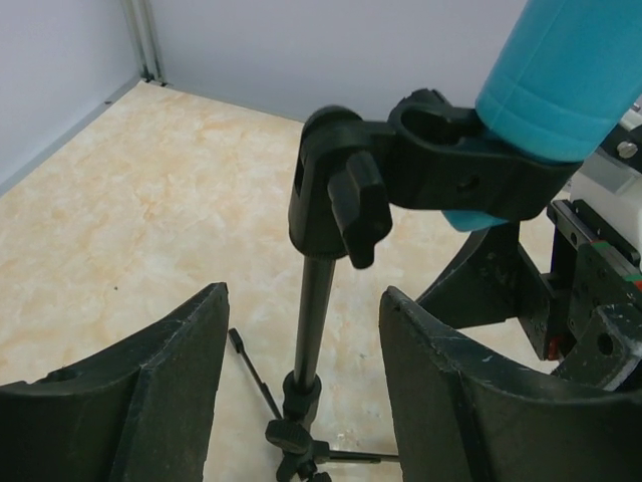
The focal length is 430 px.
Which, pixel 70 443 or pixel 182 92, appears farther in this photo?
pixel 182 92

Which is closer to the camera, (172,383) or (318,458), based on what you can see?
(172,383)

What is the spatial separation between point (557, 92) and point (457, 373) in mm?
65

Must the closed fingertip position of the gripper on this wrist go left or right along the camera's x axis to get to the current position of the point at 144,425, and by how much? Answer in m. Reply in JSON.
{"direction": "left", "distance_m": 0.023}

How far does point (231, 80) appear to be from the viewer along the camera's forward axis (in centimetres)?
70.0

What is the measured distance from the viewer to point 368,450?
0.345 m

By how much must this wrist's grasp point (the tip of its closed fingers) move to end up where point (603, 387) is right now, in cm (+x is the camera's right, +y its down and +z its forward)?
(10.6, 3.2, 0.7)

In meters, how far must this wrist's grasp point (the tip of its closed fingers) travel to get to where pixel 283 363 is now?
0.255

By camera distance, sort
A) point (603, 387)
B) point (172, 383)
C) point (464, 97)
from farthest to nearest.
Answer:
point (464, 97) → point (603, 387) → point (172, 383)

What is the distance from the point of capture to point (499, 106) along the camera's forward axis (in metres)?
0.106

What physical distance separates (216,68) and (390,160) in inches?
26.27

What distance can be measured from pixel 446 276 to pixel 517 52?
0.190 metres

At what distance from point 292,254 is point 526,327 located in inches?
10.00

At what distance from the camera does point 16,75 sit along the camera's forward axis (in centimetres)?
50.5

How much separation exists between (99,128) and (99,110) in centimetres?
5.9

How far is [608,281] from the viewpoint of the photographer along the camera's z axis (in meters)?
0.175

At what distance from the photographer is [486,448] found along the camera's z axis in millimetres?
63

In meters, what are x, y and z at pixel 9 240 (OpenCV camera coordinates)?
(-0.339, -0.001, 0.451)

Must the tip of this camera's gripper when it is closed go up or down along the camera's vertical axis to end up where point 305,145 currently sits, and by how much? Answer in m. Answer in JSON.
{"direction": "up", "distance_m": 0.042}

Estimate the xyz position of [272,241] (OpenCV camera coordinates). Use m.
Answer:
(-0.054, 0.000, 0.476)

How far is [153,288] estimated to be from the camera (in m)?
0.426

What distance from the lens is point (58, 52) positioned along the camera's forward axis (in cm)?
55.2

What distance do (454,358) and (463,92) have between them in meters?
0.576

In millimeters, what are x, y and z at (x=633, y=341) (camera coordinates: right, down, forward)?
(102, 33, 145)

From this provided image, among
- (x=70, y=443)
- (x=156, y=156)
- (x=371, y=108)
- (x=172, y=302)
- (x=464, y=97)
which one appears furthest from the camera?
(x=371, y=108)

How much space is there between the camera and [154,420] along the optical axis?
3.01 inches

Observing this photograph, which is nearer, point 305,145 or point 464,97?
point 305,145
